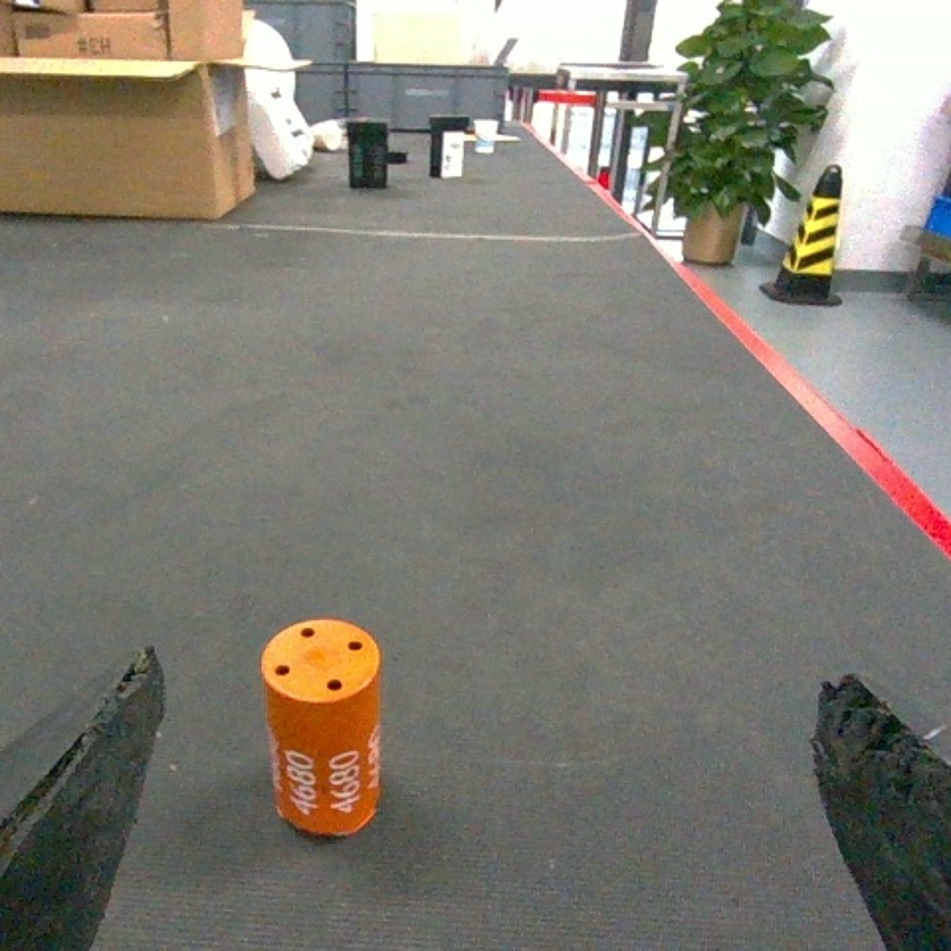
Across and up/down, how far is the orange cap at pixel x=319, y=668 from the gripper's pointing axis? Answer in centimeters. The gripper should go 3.8 centimeters left and 13.7 centimeters down.
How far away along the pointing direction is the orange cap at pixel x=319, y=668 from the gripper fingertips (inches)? Around 5.8 inches forward.
